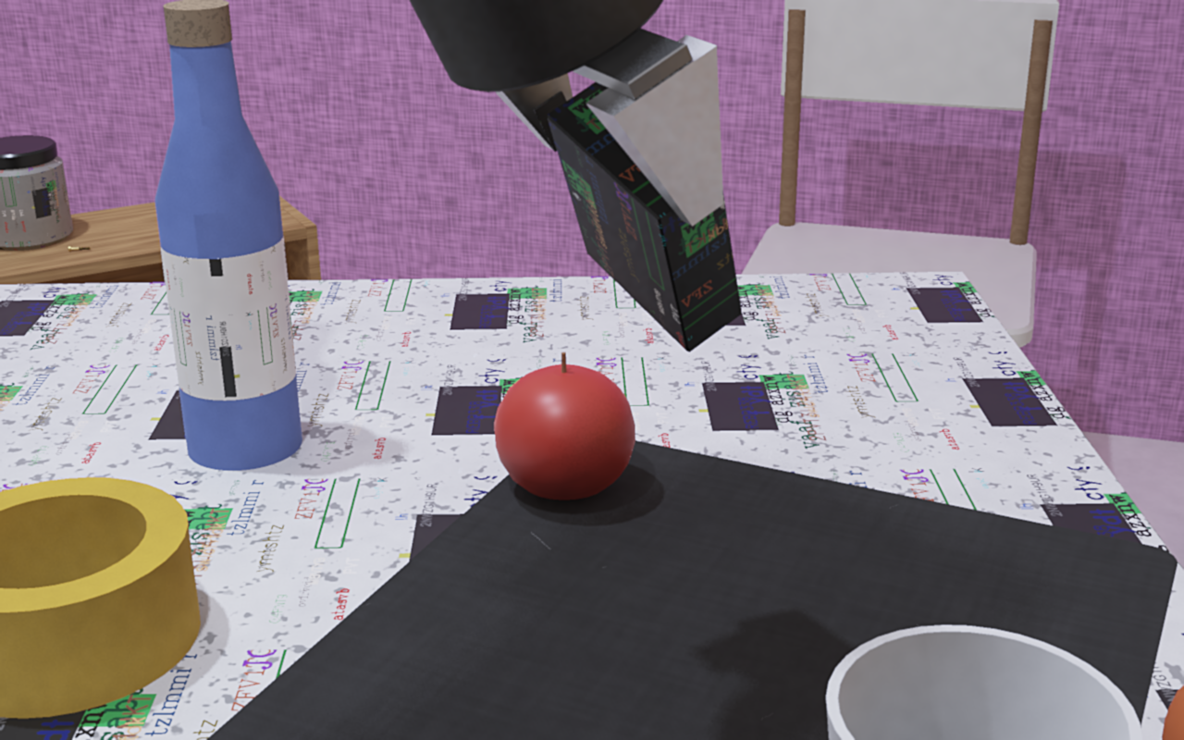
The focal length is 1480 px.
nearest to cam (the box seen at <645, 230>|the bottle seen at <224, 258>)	The box
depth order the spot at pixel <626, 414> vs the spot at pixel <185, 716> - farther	The spot at pixel <626, 414>
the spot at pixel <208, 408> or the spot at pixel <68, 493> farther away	The spot at pixel <208, 408>
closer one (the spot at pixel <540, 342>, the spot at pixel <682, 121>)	The spot at pixel <682, 121>
